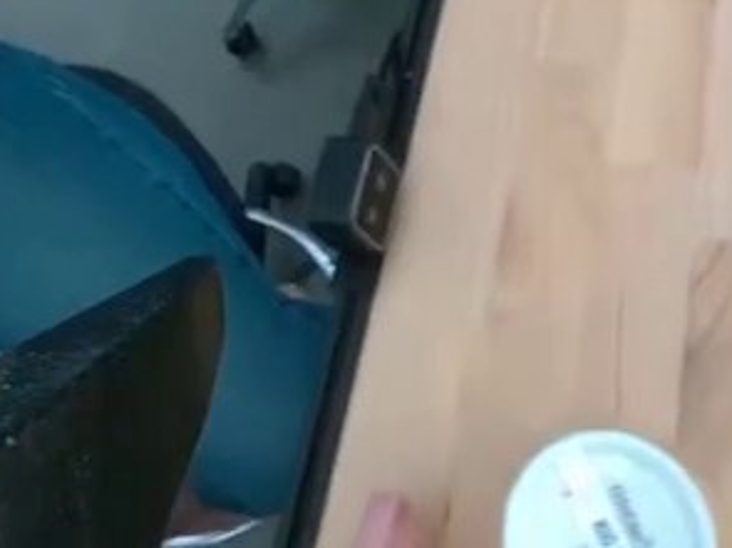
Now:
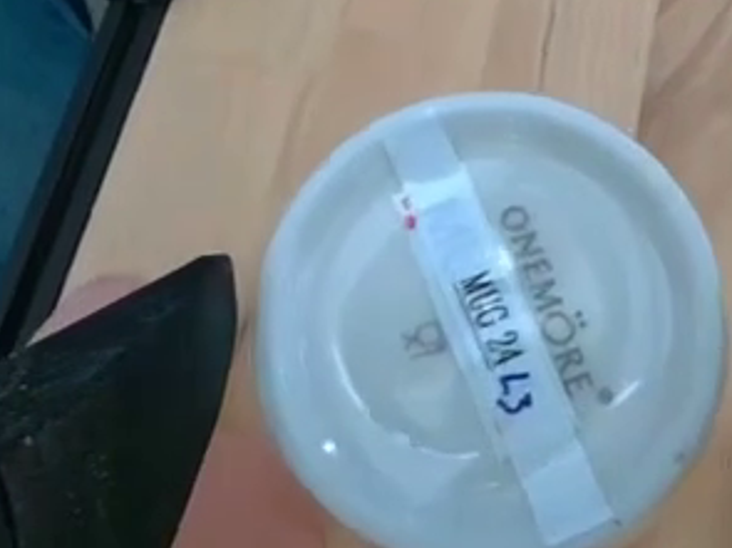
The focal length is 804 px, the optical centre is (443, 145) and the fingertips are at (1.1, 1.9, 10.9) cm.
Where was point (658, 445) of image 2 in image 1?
out of view
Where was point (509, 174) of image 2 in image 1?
[615, 473]
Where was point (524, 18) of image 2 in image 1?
[604, 302]
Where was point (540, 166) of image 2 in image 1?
[630, 472]
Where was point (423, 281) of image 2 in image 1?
[578, 523]
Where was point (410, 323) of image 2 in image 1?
[574, 543]
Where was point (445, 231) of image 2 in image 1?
[586, 497]
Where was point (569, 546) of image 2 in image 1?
out of view
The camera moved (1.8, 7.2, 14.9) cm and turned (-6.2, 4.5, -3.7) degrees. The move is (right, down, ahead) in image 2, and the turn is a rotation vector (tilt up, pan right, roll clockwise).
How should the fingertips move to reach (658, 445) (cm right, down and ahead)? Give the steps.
Same point in image 1: out of view, so can't triangulate
Depth by eye: about 10.1 cm
Right of the camera = (x - centre x) * depth / focal length = (658 - 443) * 10.1 / 804 = 2.7 cm
Down from the camera = (y - centre y) * depth / focal length = (445 - 145) * 10.1 / 804 = 3.8 cm
From the fingertips = (right, down, depth) - fingertips = (2.7, 3.8, 10.1) - (1.1, 1.9, 10.9) = (1.6, 1.9, -0.8) cm
Is that point where the fingertips would close? maybe
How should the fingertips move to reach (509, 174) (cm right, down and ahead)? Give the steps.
Same point in image 1: (615, 473)
Lens distortion: small
Without the rotation = (615, 473) rotated by (6.2, -4.5, 3.7) degrees = (527, 380)
Parallax in y = 380 - 174 = 206 px
Pixels from centre = 380 - 145 = 235 px
Depth = (focal length * move down - pixels from centre * move ahead) / parallax = (804 * 7.2 - 235 * 14.9) / 206 = (5788.8 - 3501.5) / 206 = 2287.3 / 206 = 11.1 cm
Right of the camera = (x - centre x) * depth / focal length = (509 - 443) * 11.1 / 804 = 0.9 cm
Down from the camera = (y - centre y) * depth / focal length = (174 - 145) * 11.1 / 804 = 0.4 cm
From the fingertips = (right, down, depth) - fingertips = (0.9, 0.4, 11.1) - (1.1, 1.9, 10.9) = (-0.2, -1.5, 0.2) cm
Is that point where the fingertips would close? maybe
